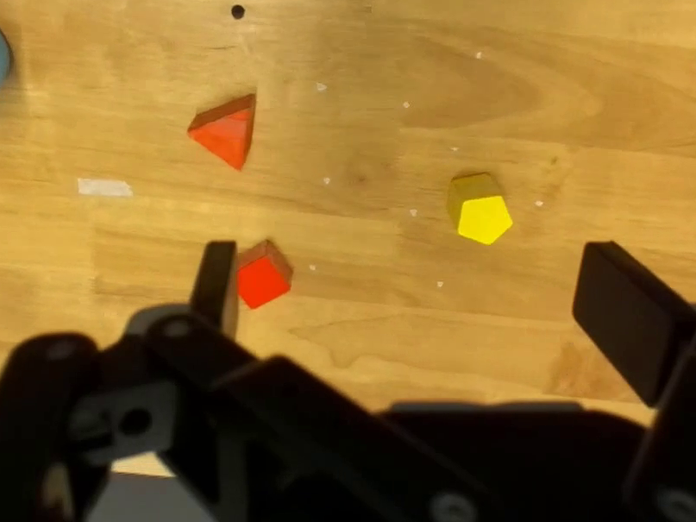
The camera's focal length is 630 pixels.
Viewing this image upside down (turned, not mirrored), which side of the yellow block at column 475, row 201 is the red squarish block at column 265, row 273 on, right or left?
right
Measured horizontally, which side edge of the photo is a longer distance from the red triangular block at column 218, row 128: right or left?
right
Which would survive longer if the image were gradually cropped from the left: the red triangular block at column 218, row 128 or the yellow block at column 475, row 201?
the yellow block
